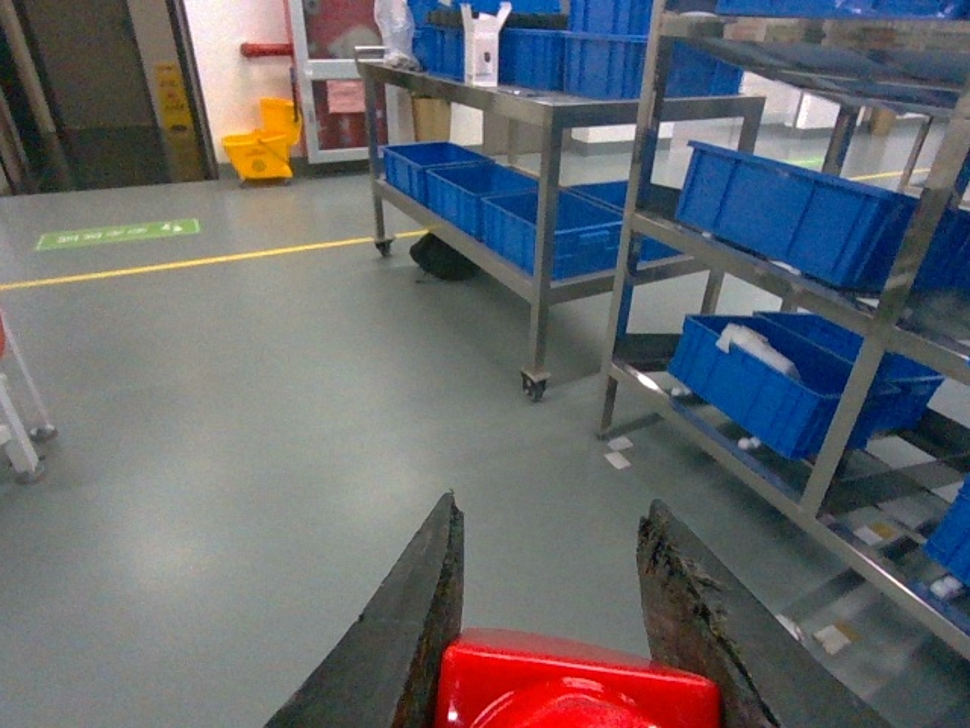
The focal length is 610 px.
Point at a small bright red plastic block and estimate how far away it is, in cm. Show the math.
Location: (506, 678)
Edge pixels: (441, 678), (705, 678)
Apparent span = 705 - 441 = 264 px
True span: about 3.2 cm
Depth = focal length * true span / apparent span = 610 * 3.2 / 264 = 7.4 cm
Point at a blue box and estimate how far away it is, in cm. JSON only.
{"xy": [456, 188], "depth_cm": 219.0}
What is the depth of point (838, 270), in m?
1.090
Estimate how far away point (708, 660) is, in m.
0.071
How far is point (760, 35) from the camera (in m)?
1.057
